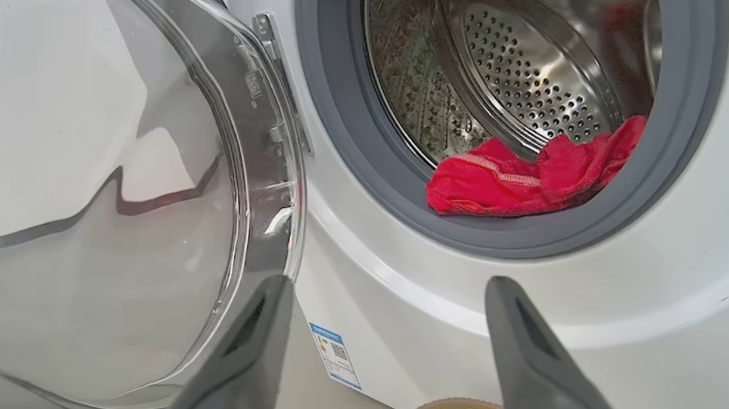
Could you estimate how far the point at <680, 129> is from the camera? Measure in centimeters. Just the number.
27.9

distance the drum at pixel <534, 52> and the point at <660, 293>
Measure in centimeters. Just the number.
42.8

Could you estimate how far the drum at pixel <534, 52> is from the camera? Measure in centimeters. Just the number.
66.5

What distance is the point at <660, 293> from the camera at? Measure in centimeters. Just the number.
33.6

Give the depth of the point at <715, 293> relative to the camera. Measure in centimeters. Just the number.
30.3

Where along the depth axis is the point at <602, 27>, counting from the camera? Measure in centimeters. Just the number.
60.4

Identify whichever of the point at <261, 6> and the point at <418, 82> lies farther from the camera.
point at <418, 82>

